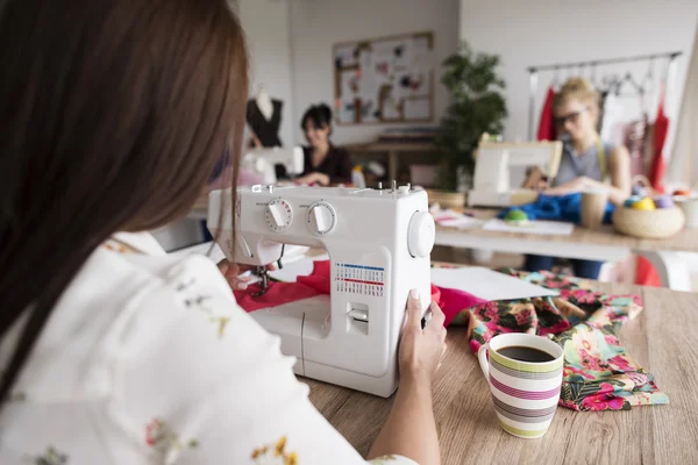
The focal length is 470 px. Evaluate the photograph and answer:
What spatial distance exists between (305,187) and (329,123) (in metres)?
2.71

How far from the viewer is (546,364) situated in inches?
24.5

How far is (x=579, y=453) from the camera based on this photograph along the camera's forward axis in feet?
2.06

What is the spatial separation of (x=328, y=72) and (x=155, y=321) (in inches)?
207

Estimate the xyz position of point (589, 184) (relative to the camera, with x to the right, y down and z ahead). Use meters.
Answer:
(1.15, -0.23, 2.25)

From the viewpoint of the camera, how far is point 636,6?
3.42m

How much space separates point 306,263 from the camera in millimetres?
1271

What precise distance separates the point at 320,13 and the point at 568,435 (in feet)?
17.5

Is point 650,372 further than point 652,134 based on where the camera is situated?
No

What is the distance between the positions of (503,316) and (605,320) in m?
0.21

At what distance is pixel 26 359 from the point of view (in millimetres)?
369

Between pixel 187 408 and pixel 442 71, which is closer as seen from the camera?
pixel 187 408

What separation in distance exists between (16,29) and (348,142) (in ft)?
16.5

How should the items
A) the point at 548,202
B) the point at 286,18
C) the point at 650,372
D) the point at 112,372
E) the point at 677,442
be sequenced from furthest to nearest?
the point at 286,18 > the point at 548,202 > the point at 650,372 > the point at 677,442 > the point at 112,372

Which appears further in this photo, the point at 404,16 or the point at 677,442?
the point at 404,16

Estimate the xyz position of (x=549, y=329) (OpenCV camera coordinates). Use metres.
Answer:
(0.41, 0.20, 0.95)

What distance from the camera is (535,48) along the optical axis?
3721 mm

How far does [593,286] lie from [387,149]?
12.0ft

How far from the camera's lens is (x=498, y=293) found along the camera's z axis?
3.40 ft

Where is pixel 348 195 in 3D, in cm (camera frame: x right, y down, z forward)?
(0, -6, 80)

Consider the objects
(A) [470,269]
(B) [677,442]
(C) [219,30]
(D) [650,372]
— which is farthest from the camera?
(A) [470,269]

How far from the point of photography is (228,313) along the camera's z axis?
0.44 metres

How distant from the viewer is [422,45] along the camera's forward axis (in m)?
4.66
